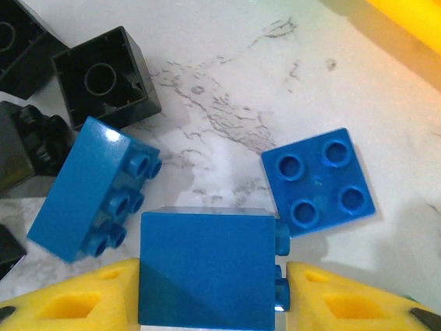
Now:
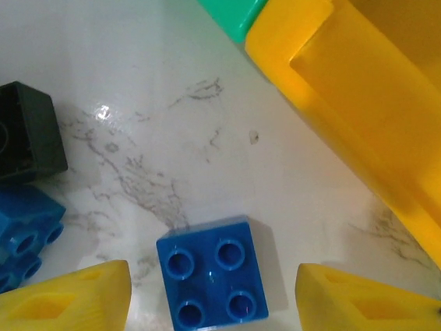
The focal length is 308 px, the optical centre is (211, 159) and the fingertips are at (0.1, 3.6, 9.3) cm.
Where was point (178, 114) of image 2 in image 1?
[256, 53]
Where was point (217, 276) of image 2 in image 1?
[323, 178]
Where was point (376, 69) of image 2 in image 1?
out of view
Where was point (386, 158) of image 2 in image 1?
out of view
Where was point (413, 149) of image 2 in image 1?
out of view
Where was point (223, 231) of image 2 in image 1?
[325, 136]
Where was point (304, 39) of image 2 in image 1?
out of view
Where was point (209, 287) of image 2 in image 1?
[317, 190]
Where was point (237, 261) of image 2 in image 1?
[344, 158]
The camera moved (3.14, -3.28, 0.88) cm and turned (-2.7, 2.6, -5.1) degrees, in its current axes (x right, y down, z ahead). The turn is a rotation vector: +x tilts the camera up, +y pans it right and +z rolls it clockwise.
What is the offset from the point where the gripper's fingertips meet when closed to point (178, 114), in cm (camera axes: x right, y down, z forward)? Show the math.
Same point in image 1: (256, 53)
Lens distortion: small
Corrected for the turn = (256, 53) rotated by (2.7, -2.6, 5.1) degrees = (252, 41)
Parallax in x = 252 - 178 = 74 px
Pixels from centre = 252 - 211 = 41 px
Depth = (focal length * move right - pixels from centre * move ahead) / parallax = (308 * 3.14 - 41 * 0.88) / 74 = (967.12 - 36.08) / 74 = 931.04 / 74 = 12.6 cm
Right of the camera = (x - centre x) * depth / focal length = (178 - 211) * 12.6 / 308 = -1.4 cm
Down from the camera = (y - centre y) * depth / focal length = (114 - 159) * 12.6 / 308 = -1.8 cm
Offset = (right, down, depth) - fingertips = (-1.4, -1.8, 12.6) - (0.1, 3.6, 9.3) = (-1.5, -5.4, 3.3) cm
Would the fingertips close on that exact spot? no
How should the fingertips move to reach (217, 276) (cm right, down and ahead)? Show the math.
Same point in image 1: (323, 178)
Lens distortion: small
Corrected for the turn = (323, 178) rotated by (2.7, -2.6, 5.1) degrees = (306, 172)
Parallax in y = 172 - 276 = -104 px
Pixels from centre = 172 - 159 = 13 px
Depth = (focal length * move down - pixels from centre * move ahead) / parallax = (308 * (-3.28) - 13 * 0.88) / (-104) = (-1010.24 - 11.44) / (-104) = -1021.68 / (-104) = 9.8 cm
Right of the camera = (x - centre x) * depth / focal length = (217 - 211) * 9.8 / 308 = 0.2 cm
Down from the camera = (y - centre y) * depth / focal length = (276 - 159) * 9.8 / 308 = 3.7 cm
Offset = (right, down, depth) - fingertips = (0.2, 3.7, 9.8) - (0.1, 3.6, 9.3) = (0.1, 0.1, 0.5) cm
Would the fingertips close on that exact spot? yes
